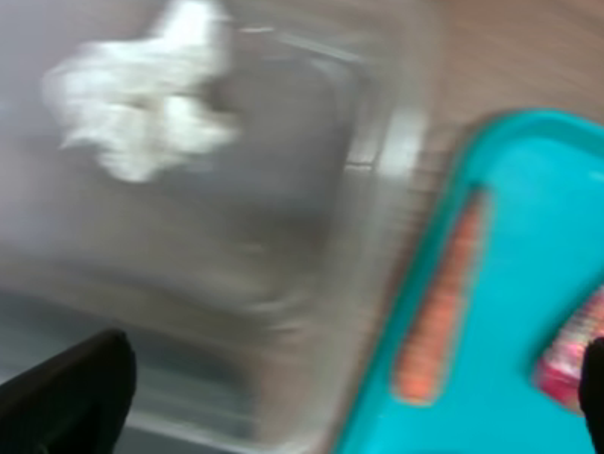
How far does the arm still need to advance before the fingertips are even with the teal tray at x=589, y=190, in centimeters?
Something like 18.3 centimeters.

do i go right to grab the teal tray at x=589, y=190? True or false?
true

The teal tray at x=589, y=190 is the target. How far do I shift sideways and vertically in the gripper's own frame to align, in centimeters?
It's 13.3 centimeters right and 5.7 centimeters down.

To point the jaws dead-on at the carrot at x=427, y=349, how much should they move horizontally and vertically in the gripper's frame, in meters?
Go 0.037 meters right and 0.129 meters down.

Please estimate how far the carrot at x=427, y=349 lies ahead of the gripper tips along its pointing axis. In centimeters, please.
It's 13.2 centimeters.

